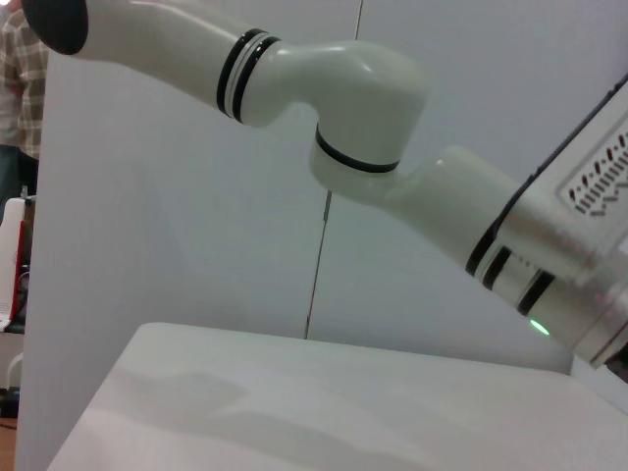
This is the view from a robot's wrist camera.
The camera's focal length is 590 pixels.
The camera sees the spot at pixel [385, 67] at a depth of 35.2 centimetres.
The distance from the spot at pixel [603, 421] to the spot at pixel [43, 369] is 72.9 centimetres.
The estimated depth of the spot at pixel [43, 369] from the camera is 83.6 centimetres.
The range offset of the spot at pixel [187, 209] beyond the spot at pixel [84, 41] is 39.8 centimetres.
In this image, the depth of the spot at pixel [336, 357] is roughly 76.1 centimetres.
